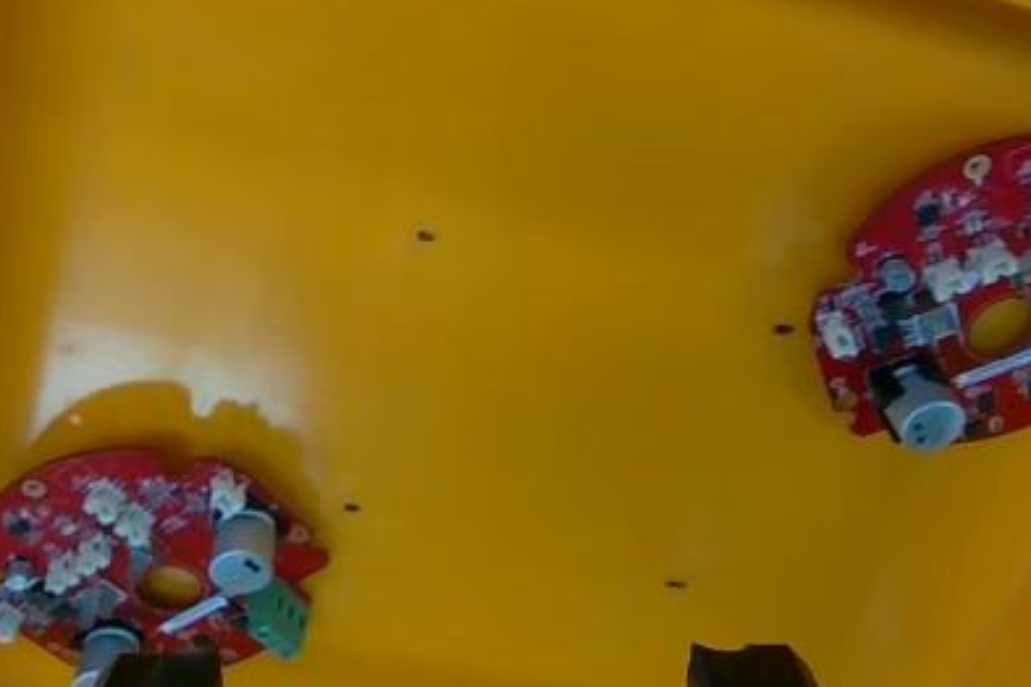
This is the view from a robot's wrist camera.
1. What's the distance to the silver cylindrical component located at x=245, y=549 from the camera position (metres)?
about 0.26 metres
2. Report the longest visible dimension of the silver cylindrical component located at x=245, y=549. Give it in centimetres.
about 2 centimetres
